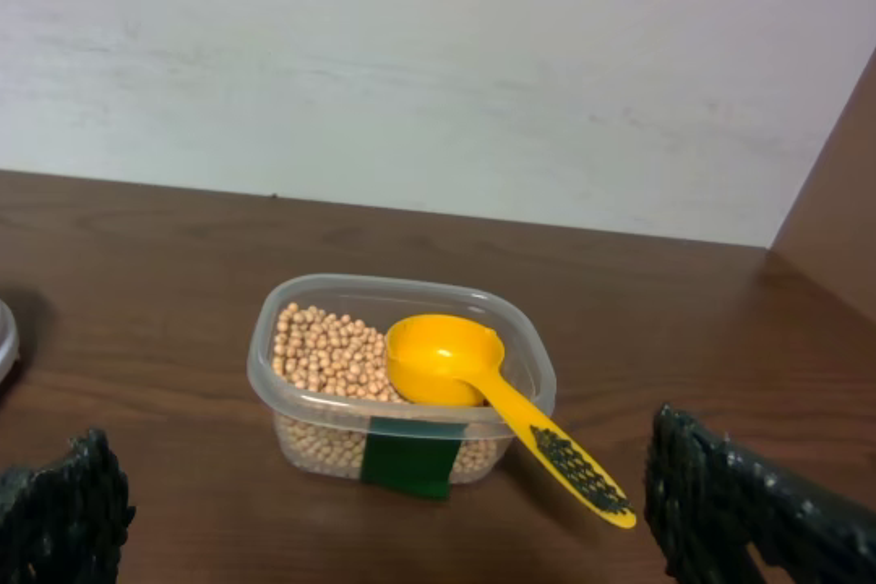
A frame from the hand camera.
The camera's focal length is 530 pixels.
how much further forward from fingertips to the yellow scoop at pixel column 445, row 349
around 7.2 in
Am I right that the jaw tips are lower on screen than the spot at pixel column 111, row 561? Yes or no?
no
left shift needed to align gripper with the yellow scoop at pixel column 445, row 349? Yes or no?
no
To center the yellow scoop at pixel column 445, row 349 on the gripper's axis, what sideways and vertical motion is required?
right: 1.6 in; down: 3.2 in
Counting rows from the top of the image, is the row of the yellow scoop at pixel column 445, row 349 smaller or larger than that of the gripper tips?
smaller
